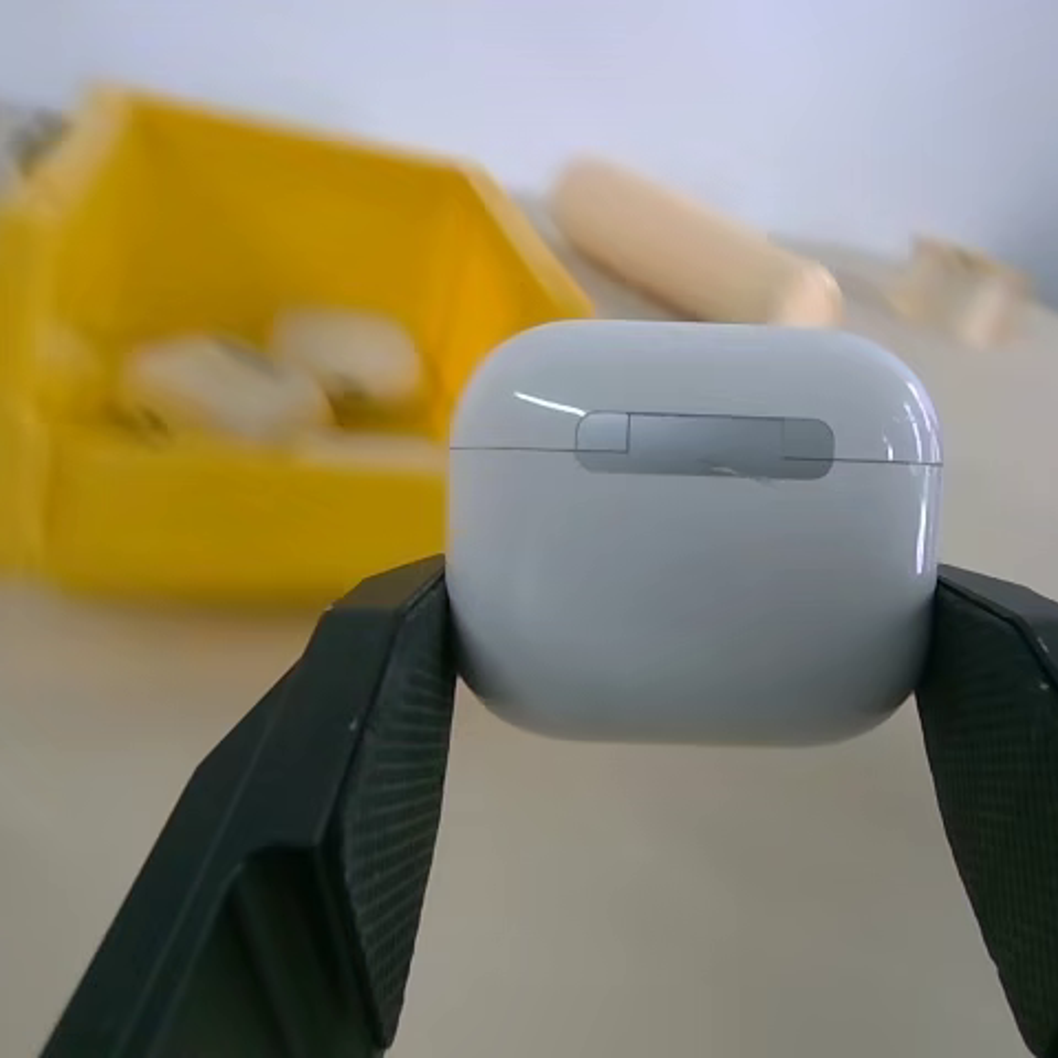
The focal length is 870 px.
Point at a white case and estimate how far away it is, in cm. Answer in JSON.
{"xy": [697, 505], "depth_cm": 8.5}
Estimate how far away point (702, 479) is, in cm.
8.4
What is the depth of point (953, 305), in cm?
68.3
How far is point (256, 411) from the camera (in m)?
0.239
